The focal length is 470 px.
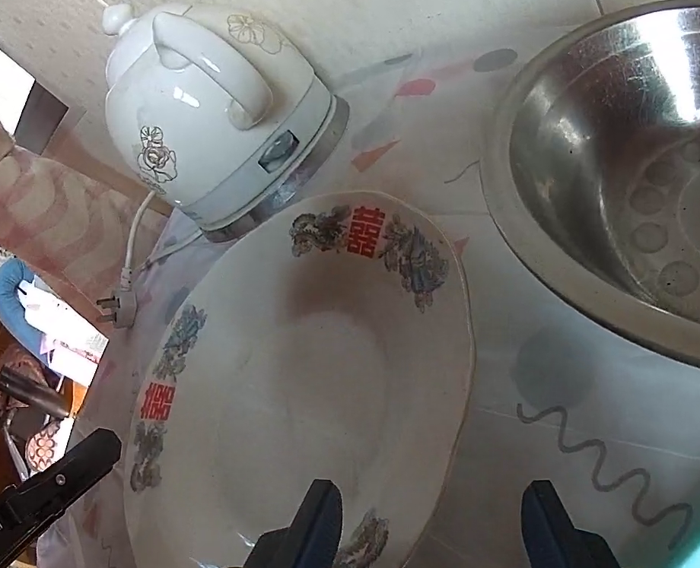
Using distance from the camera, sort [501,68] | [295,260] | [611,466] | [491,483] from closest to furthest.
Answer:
[611,466] → [491,483] → [295,260] → [501,68]

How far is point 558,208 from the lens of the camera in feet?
0.459

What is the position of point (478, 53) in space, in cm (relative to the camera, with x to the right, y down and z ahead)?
(8.2, -16.6, 29.4)

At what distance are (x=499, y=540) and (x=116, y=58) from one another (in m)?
0.360

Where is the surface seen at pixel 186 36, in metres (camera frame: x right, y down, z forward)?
(-0.093, -0.136, 0.218)

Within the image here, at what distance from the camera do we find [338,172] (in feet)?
0.995

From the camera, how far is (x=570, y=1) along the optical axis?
9.85 inches

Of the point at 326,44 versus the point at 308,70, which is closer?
the point at 308,70

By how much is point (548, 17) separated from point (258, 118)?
205mm

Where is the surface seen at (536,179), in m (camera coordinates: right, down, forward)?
(0.059, -0.036, 0.142)

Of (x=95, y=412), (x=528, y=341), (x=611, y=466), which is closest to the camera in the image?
(x=611, y=466)

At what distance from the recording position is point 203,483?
8.36 inches

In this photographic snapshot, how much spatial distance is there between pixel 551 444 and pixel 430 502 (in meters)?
0.049

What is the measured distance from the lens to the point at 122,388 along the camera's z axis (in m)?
0.351

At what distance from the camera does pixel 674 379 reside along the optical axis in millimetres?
116

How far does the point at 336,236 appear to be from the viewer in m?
0.213

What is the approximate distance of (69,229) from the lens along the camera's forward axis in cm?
49.7

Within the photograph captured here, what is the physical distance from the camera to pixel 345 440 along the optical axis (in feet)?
0.598

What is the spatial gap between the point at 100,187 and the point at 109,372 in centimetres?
31.8

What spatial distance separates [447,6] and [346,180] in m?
0.157

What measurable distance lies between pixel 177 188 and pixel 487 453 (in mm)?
272

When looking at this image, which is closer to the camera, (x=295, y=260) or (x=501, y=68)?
(x=295, y=260)

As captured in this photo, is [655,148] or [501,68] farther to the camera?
[501,68]
